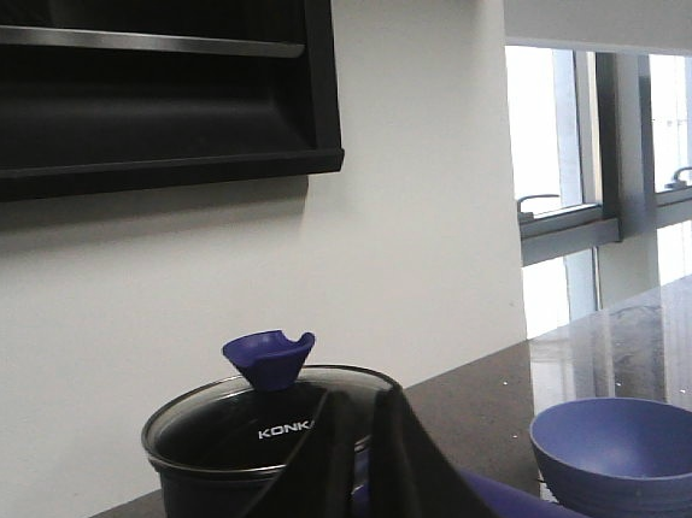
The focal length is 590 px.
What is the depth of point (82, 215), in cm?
55.2
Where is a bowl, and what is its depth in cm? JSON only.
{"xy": [629, 463], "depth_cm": 52.2}
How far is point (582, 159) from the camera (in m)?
1.696
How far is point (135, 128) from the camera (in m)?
0.538
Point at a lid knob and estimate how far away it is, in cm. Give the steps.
Location: (269, 358)
Edges: (229, 361), (304, 361)
Apparent span = 304 - 229 = 75 px
Physical span ≈ 4.8 cm
Distance = focal length × physical span / apparent span = 590 × 4.8 / 75 = 37.8 cm
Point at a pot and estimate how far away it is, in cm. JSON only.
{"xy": [239, 477], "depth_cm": 31.7}
